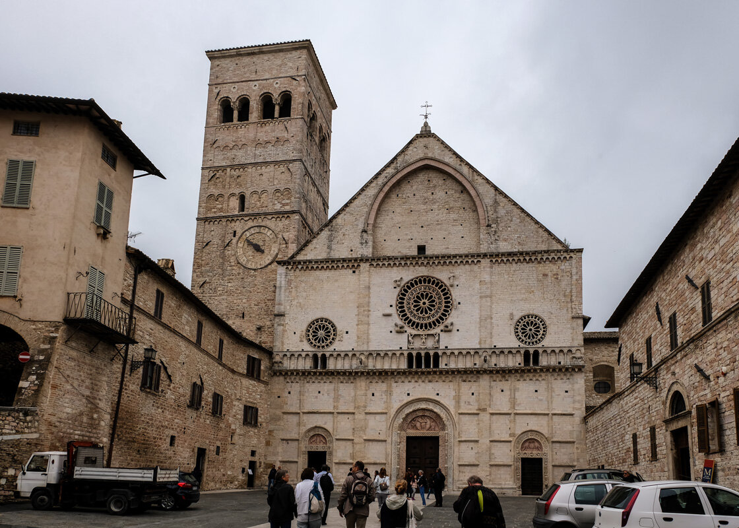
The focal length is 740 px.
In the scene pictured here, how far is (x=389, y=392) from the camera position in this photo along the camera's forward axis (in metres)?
37.1

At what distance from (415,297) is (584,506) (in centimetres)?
2341

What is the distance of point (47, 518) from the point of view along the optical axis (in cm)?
1658

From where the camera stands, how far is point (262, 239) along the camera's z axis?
43094 millimetres

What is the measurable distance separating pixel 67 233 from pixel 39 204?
1.34 meters

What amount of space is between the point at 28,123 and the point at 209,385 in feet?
45.6

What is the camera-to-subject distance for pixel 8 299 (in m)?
21.1

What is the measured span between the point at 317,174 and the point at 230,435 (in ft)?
66.0

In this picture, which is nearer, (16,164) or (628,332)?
(16,164)

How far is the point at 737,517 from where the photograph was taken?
39.0 ft

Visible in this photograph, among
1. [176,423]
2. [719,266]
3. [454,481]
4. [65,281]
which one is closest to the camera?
[719,266]

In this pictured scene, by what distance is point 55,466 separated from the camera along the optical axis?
62.2 feet

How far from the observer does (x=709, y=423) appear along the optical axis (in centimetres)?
1730

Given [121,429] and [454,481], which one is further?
[454,481]

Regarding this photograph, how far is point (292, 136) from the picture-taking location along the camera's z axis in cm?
4506

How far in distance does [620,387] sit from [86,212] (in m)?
21.4

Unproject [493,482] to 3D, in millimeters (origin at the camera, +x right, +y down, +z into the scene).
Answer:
(5876, 10302, 34812)

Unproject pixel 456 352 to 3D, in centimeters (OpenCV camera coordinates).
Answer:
(433, 440, 3681)

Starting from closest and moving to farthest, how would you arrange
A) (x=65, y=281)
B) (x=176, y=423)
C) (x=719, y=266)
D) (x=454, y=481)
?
1. (x=719, y=266)
2. (x=65, y=281)
3. (x=176, y=423)
4. (x=454, y=481)

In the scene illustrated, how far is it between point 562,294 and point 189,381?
60.6 feet

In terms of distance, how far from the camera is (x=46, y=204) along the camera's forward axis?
72.1ft

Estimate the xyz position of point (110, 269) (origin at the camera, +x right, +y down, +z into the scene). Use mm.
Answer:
(-8396, 182, 23891)

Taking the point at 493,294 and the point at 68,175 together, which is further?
the point at 493,294
